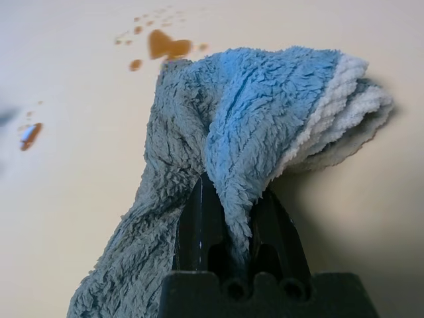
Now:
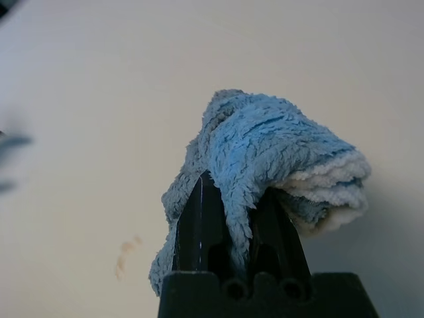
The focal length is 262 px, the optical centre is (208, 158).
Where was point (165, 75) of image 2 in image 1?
out of view
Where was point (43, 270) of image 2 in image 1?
[24, 270]
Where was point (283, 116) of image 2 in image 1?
moved
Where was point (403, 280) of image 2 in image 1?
out of view
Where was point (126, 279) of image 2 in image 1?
hidden
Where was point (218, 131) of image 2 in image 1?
moved
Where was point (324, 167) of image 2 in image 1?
moved
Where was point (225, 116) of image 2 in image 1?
moved
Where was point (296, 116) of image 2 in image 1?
moved
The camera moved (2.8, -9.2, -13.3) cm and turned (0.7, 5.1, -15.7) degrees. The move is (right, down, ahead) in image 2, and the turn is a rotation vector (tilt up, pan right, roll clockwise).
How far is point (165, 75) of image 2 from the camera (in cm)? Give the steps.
Match in image 1: out of view, so can't triangulate
Estimated depth: about 40.4 cm
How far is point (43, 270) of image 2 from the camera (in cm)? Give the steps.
Match in image 1: (24, 270)
Lens distortion: small
With the camera's turn undone = (24, 270) rotated by (-0.7, -5.1, 15.7) degrees = (-41, 221)
Shift in x = -41 - 43 = -84 px
Pixels from centre = -41 - 208 = -249 px
Depth = (focal length * move right - pixels from centre * move ahead) / shift = (262 * 2.8 - (-249) * (-13.3)) / (-84) = (733.6 - 3311.7) / (-84) = -2578.1 / (-84) = 30.7 cm
